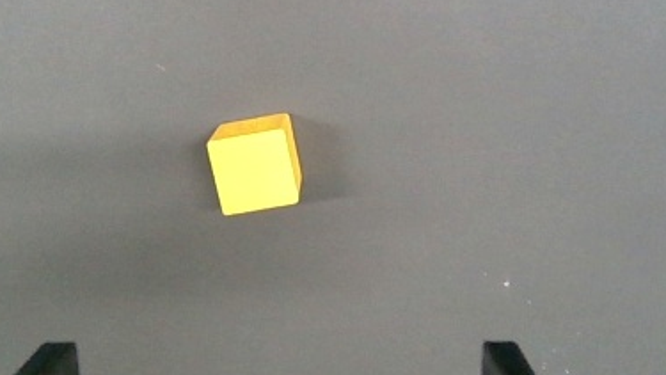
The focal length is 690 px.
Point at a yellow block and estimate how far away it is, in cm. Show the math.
Position in the image: (254, 157)
Edge pixels: (247, 119), (263, 208)
Apparent size = sqrt((263 - 247)**2 + (208 - 119)**2) = 90 px
Actual size ~ 6.0 cm
Distance = focal length * actual size / apparent size = 690 * 6.0 / 90 = 46.0 cm
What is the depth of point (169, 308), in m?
0.510
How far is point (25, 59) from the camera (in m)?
0.472
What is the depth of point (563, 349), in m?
0.511
